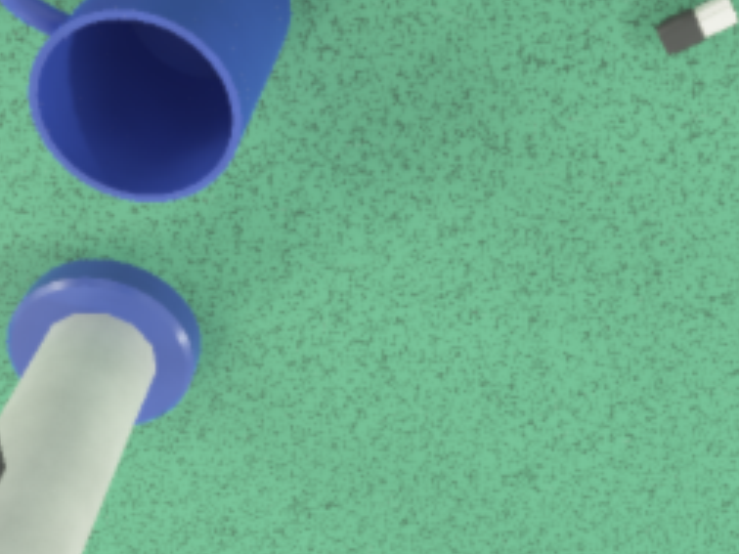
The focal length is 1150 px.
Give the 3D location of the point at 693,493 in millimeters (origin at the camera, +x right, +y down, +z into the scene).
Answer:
(179, 120, 622)

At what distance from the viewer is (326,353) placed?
23.32 inches

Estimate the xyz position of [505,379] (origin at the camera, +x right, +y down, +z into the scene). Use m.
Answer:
(0.071, 0.053, 0.592)

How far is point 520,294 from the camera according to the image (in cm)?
56.3

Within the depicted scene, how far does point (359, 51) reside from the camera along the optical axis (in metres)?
0.50

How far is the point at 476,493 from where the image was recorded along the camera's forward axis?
63.5 cm

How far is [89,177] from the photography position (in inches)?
16.55

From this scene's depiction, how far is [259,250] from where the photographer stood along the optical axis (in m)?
0.56

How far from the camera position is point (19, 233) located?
22.44 inches

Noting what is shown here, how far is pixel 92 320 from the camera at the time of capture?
22.07 inches
